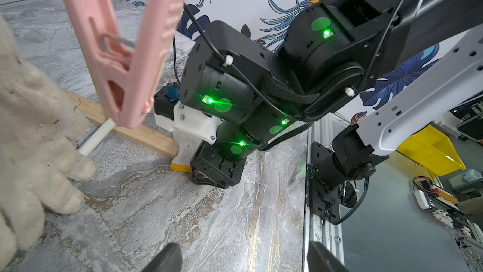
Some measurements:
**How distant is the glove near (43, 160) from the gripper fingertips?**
around 22.3 cm

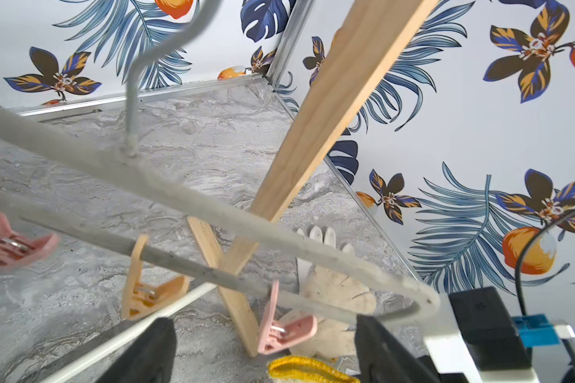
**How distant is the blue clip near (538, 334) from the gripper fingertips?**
around 19.3 cm

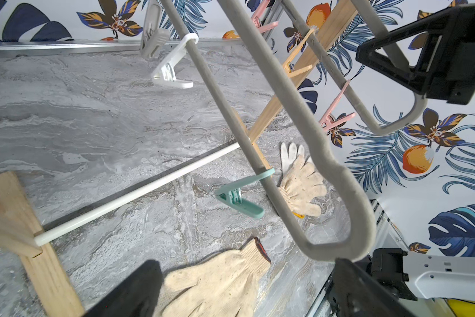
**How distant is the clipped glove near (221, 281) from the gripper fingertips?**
around 30.1 cm

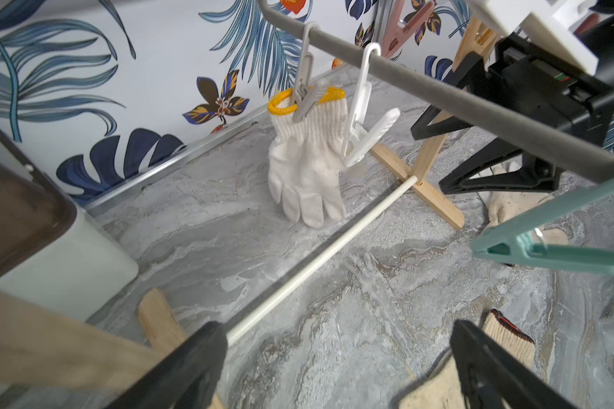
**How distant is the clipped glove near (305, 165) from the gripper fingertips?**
around 22.6 cm

